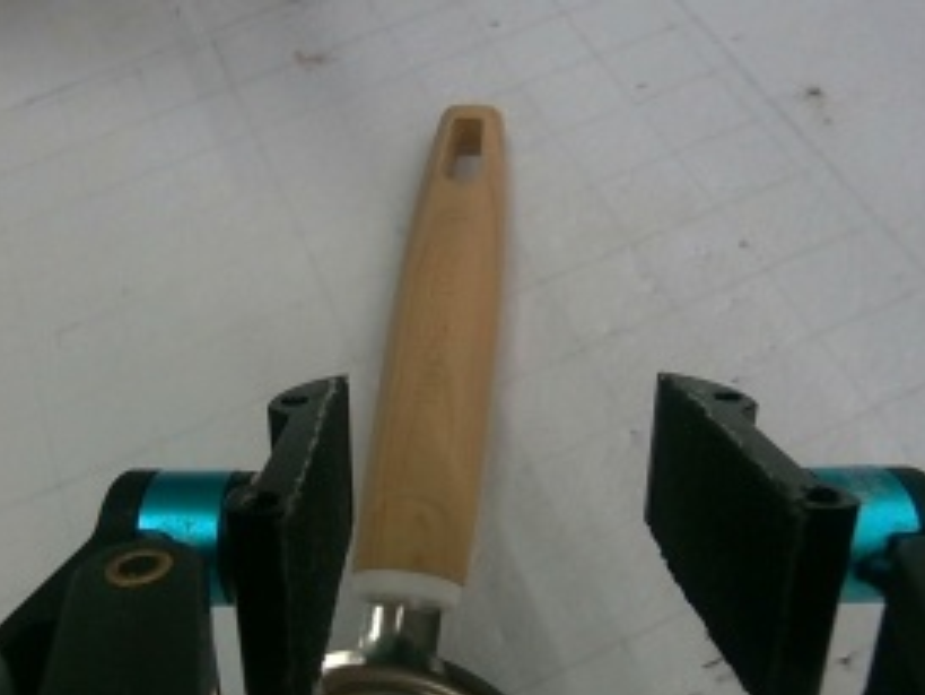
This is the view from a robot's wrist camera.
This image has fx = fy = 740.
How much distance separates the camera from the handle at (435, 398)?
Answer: 14.8 centimetres
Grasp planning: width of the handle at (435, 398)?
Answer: 2.2 centimetres
